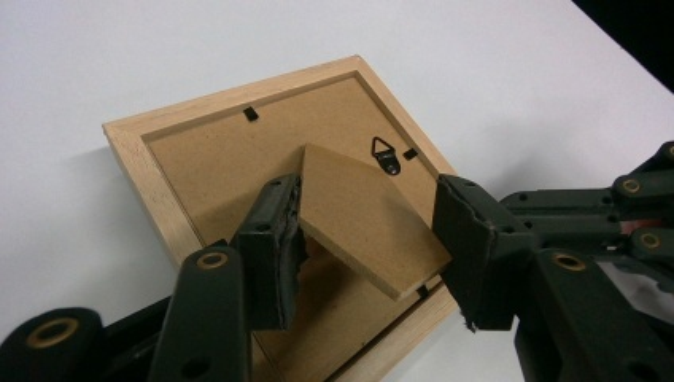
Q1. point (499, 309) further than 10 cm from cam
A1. Nope

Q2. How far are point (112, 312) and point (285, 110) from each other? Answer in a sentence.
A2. Going straight from point (112, 312) to point (285, 110) covers 9.9 cm.

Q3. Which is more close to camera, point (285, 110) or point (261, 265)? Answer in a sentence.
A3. Comparing point (285, 110) with point (261, 265), the nearer to the camera is point (261, 265).

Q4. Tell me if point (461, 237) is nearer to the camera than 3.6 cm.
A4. Nope

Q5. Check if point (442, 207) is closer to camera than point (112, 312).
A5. Yep

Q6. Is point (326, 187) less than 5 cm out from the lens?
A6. Nope

